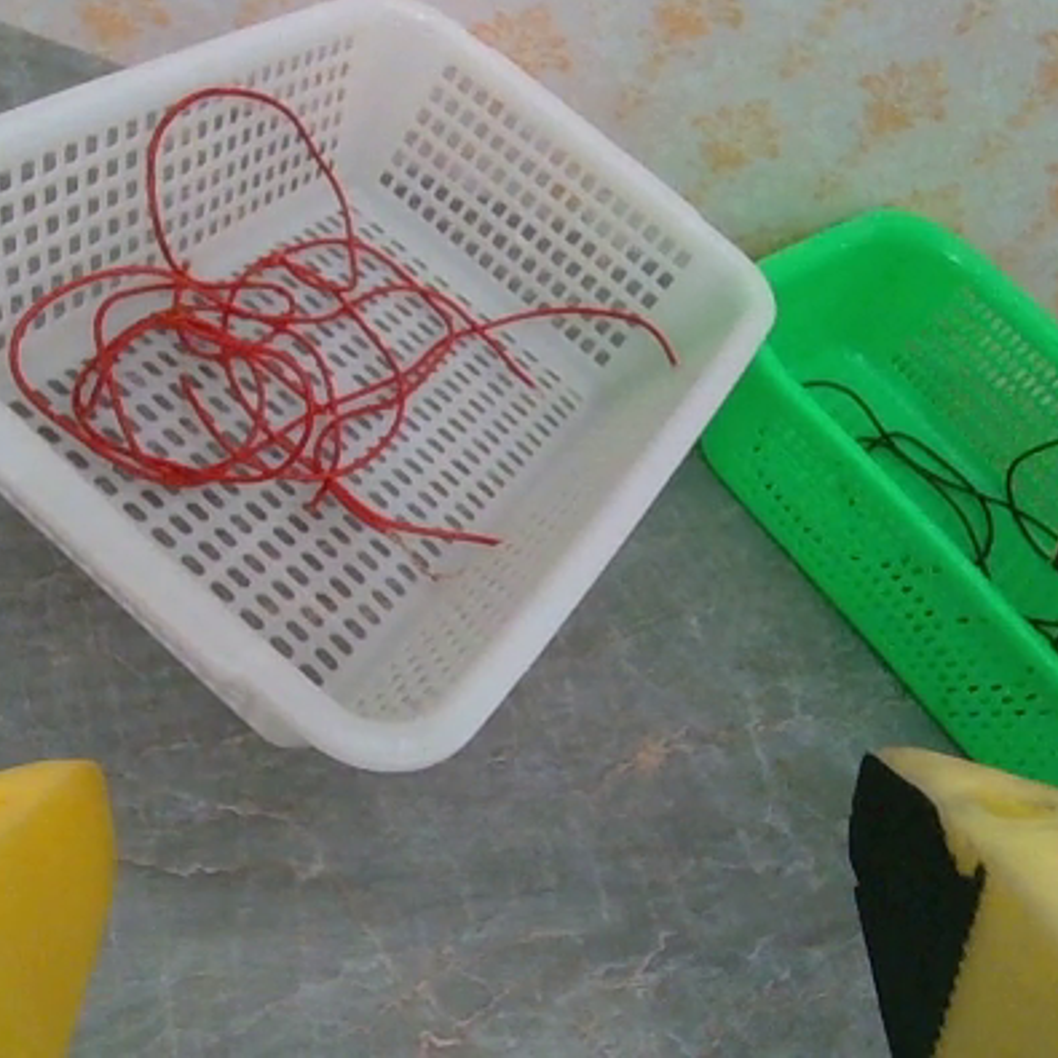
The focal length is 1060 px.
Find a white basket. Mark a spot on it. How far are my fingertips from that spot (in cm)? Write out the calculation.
Where the fingertips would meet: pixel (477, 807), depth ≈ 9.4 cm
White basket: pixel (504, 657), depth ≈ 32.5 cm
Forward = object depth - fingertip depth = 32.5 - 9.4 = 23.1 cm
Right of the fingertips ≈ 1.1 cm
Down from the fingertips ≈ 3.9 cm
Total distance = √(forward² + right² + down²) = √(23.1² + 1.1² + 3.9²) = 23.5 cm
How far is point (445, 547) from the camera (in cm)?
46.9
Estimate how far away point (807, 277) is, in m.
0.583
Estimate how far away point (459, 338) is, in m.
0.552
